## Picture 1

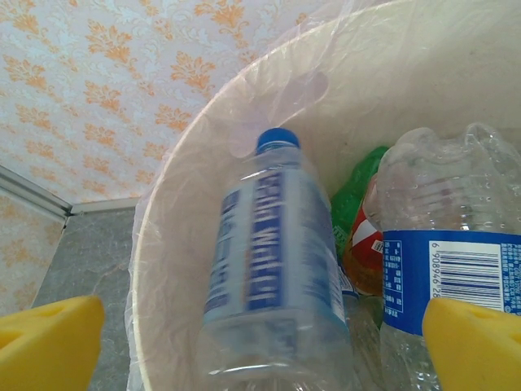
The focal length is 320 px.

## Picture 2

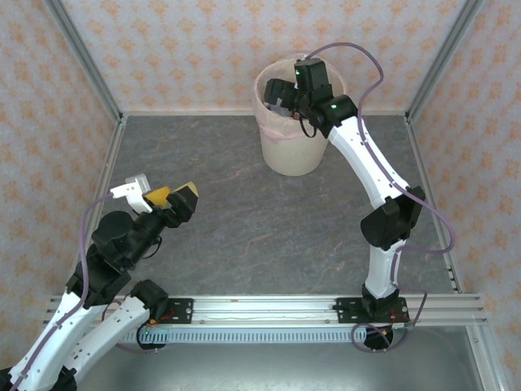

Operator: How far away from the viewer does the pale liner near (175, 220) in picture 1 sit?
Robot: roughly 18.6 centimeters
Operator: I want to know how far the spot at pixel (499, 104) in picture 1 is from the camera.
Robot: roughly 20.7 centimeters
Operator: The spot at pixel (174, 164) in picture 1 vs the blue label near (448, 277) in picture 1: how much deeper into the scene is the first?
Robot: roughly 7.3 centimeters
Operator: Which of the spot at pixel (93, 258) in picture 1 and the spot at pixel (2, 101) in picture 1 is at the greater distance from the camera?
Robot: the spot at pixel (93, 258) in picture 1
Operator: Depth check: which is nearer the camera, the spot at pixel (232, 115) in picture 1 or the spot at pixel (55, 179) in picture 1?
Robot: the spot at pixel (232, 115) in picture 1
